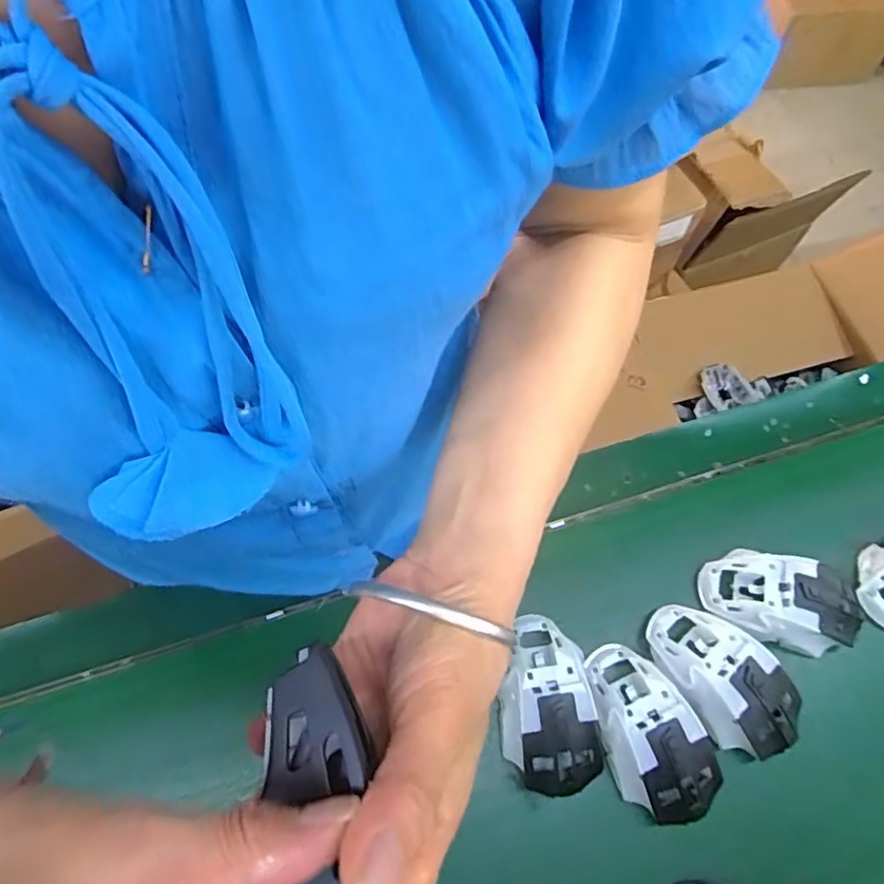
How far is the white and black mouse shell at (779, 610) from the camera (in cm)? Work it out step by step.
Edge pixels: (699, 571), (861, 624)
True size ≈ 12.8 cm
Size in the image = √((861 - 699)² + (624 - 571)²) = 170 px
Focal length ≈ 620 px
Distance = focal length · true size / size in the image = 620 · 12.8 / 170 = 46.7 cm
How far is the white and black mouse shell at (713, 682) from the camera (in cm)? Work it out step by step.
Edge pixels: (666, 605), (780, 754)
True size ≈ 13.3 cm
Size in the image = √((780 - 666)² + (754 - 605)²) = 188 px
Distance = focal length · true size / size in the image = 620 · 13.3 / 188 = 43.9 cm
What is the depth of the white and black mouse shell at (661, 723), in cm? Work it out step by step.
Edge pixels: (620, 644), (685, 824)
True size ≈ 13.2 cm
Size in the image = √((685 - 620)² + (824 - 644)²) = 191 px
Distance = focal length · true size / size in the image = 620 · 13.2 / 191 = 42.8 cm
